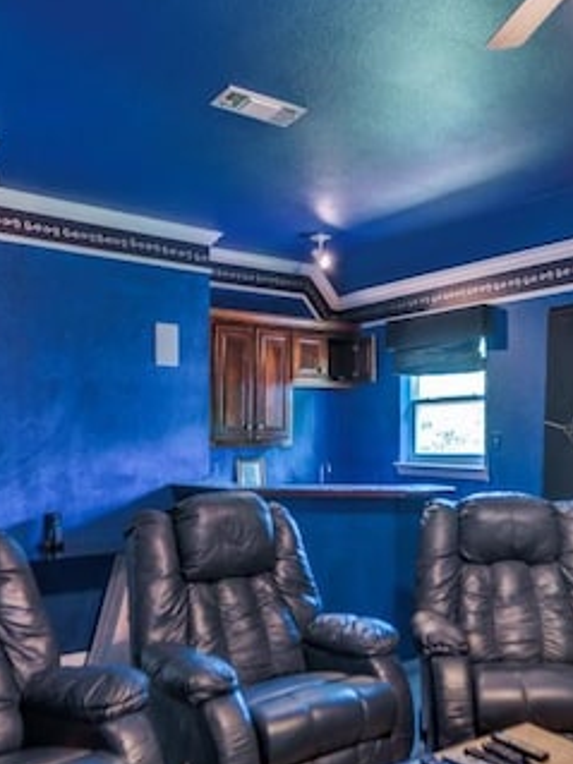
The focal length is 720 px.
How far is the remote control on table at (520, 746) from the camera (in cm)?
223.4
